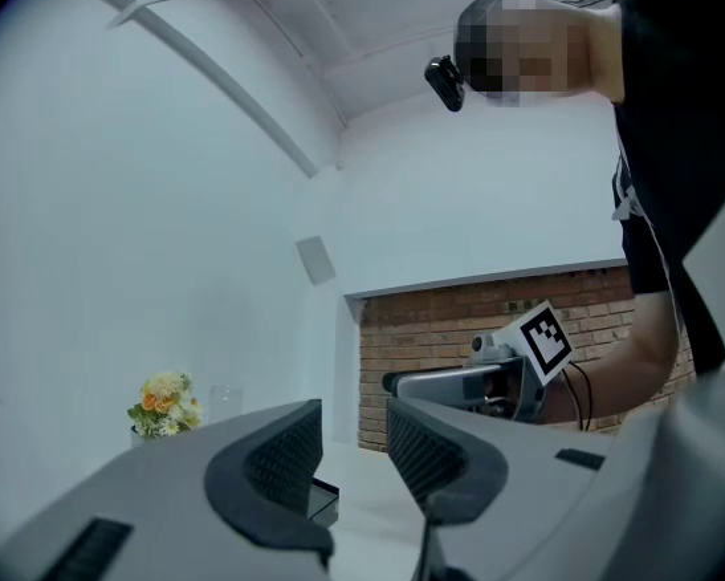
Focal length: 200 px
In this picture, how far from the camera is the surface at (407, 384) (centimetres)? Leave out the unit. 14.8
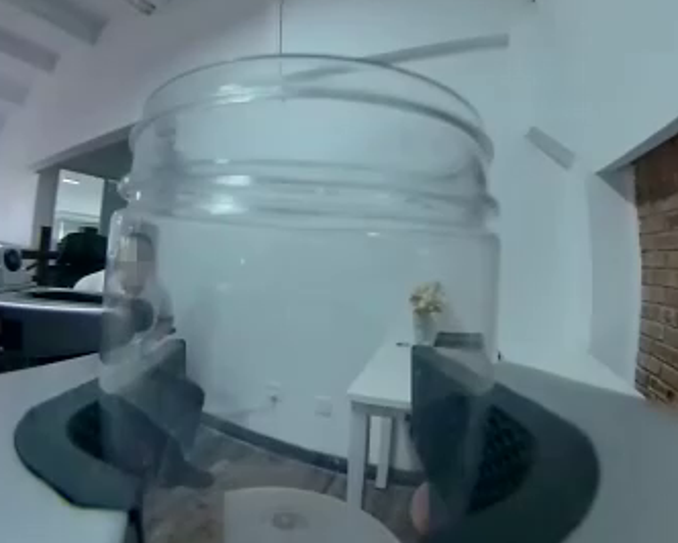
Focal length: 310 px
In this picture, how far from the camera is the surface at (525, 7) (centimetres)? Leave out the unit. 99.9
